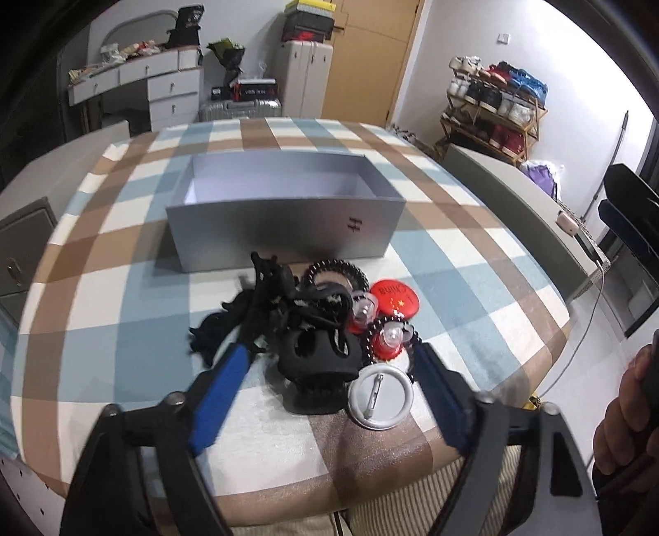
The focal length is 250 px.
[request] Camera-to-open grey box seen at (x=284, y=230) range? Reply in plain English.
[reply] Around 7.2 inches.
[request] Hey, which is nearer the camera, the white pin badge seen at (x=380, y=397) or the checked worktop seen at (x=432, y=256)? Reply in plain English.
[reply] Should be the white pin badge.
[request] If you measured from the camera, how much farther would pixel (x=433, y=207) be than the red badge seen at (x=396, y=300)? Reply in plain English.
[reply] Close to 5.5 inches.
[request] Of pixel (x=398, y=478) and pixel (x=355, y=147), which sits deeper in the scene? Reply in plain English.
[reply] Pixel (x=355, y=147).
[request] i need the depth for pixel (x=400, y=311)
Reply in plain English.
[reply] About 7.5 inches.
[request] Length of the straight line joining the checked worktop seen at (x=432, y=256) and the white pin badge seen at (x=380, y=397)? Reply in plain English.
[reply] Close to 6.7 inches.
